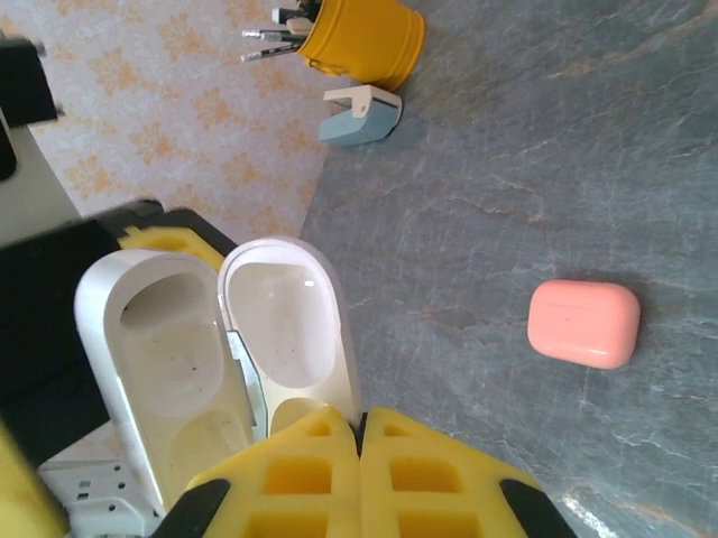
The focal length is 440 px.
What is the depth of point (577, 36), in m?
0.29
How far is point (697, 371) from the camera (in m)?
0.20
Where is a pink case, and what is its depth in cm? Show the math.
Position in the image: (581, 322)
Endpoints: (528, 314), (636, 330)
Size in the image = √((636 − 528)² + (330 − 314)²) = 109 px
Actual size ≈ 5.7 cm
Depth = focal length × actual size / size in the image = 440 × 5.7 / 109 = 23.0 cm
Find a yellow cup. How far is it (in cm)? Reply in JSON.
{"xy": [362, 39], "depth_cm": 43.8}
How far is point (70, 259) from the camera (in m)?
0.14
